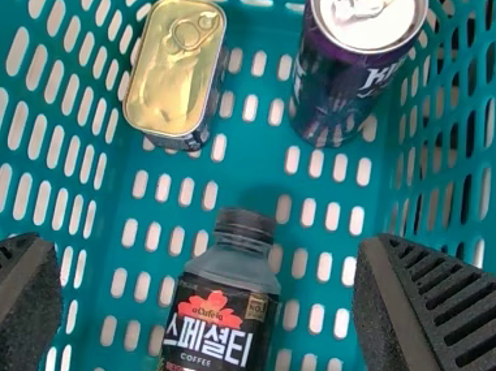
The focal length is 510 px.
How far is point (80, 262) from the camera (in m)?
0.34
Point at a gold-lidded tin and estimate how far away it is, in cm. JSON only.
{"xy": [180, 67], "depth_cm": 34.9}
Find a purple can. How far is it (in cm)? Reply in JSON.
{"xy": [365, 13], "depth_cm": 23.6}
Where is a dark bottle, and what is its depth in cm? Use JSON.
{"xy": [225, 303], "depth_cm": 29.9}
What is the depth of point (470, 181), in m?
0.25
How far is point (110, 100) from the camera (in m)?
0.35
